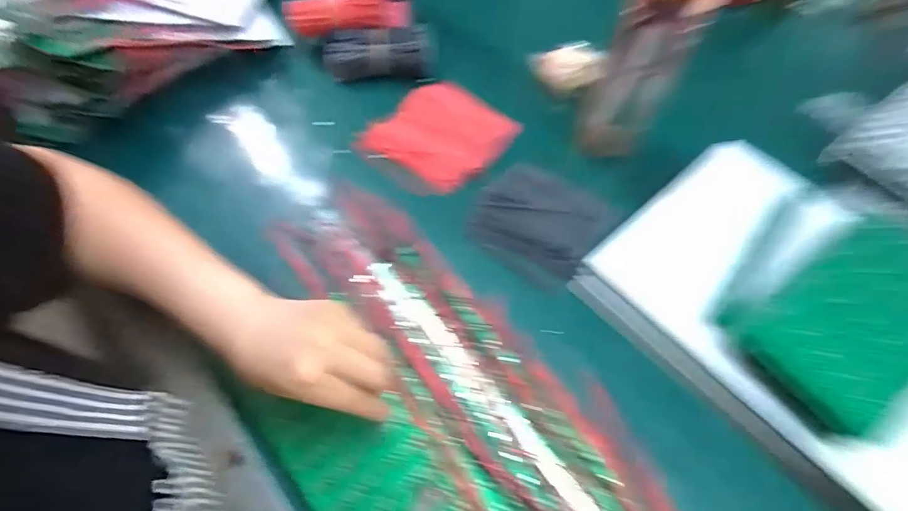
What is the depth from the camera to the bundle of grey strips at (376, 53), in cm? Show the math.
Opposite edges: (321, 59), (432, 51)
True size across the line of sight ≈ 13.7 cm
Size in pixels = √((432 - 321)² + (59 - 51)²) = 111 px
Focal length ≈ 440 px
Depth = focal length × true size / size in pixels = 440 × 13.7 / 111 = 54.3 cm
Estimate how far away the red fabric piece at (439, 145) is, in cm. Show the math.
Opposite edges: (354, 146), (522, 128)
True size across the line of sight ≈ 19.2 cm
Size in pixels = √((522 - 354)² + (146 - 128)²) = 169 px
Depth = focal length × true size / size in pixels = 440 × 19.2 / 169 = 50.0 cm
